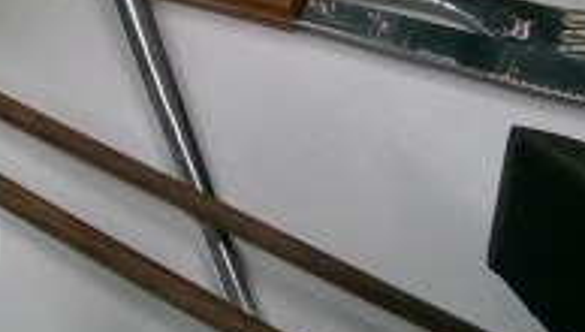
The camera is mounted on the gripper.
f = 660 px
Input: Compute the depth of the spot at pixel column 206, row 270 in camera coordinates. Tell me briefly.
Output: The depth of the spot at pixel column 206, row 270 is 14.6 centimeters.
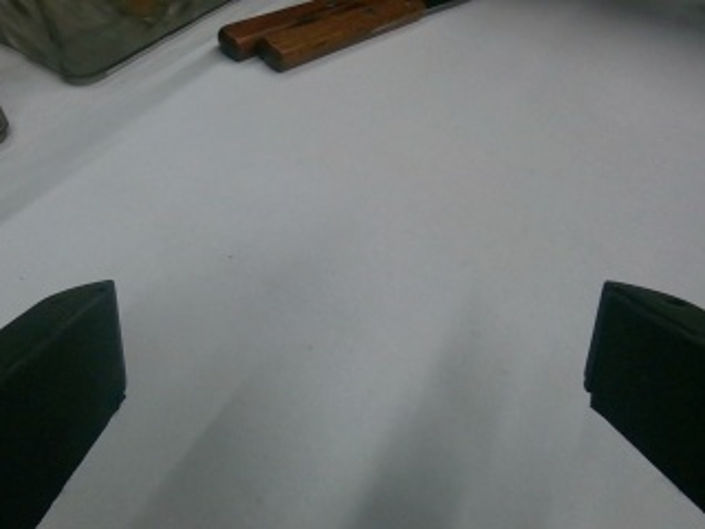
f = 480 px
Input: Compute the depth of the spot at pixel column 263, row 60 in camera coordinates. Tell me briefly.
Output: The depth of the spot at pixel column 263, row 60 is 21.8 centimeters.
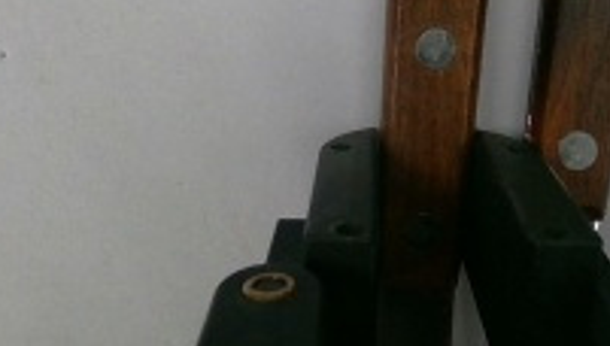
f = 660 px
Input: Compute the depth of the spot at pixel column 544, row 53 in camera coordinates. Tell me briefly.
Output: The depth of the spot at pixel column 544, row 53 is 8.8 centimeters.
